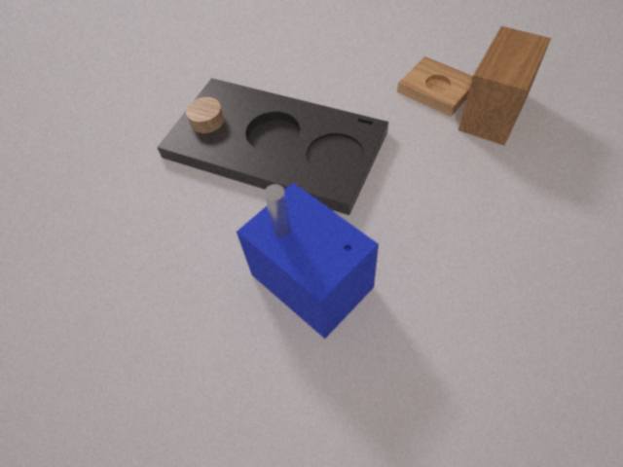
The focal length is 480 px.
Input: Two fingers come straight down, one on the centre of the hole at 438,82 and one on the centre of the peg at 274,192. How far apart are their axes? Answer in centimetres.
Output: 24
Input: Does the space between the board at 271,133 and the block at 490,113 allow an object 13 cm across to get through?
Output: No
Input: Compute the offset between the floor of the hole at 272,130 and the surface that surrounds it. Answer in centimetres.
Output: 1
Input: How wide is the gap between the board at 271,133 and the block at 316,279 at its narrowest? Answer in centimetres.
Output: 3
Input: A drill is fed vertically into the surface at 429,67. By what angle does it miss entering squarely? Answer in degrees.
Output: 0
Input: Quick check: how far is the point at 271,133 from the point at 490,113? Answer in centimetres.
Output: 20
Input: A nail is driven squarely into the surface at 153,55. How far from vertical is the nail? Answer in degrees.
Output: 0
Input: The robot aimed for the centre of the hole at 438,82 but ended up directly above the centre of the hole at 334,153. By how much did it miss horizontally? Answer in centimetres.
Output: 13
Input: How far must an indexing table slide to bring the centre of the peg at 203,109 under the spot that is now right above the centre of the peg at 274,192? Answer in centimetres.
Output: 18
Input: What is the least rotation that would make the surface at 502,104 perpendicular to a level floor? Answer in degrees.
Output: 0
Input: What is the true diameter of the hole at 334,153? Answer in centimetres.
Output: 5
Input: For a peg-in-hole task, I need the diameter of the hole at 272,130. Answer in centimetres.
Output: 5
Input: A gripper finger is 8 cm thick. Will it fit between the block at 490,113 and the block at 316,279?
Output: Yes
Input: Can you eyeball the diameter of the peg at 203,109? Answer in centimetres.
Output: 3
